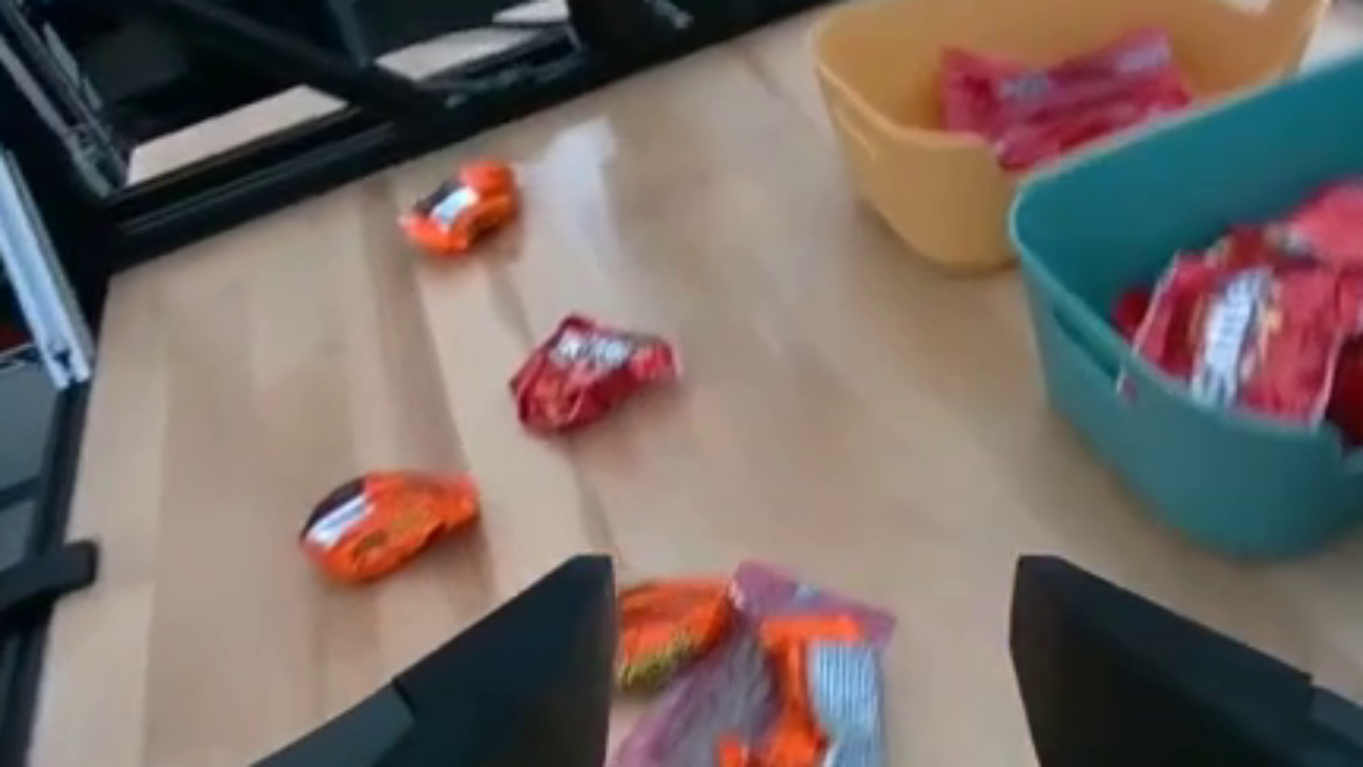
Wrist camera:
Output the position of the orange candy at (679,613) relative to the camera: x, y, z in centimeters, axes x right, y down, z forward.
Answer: [-1.5, 6.7, 34.4]
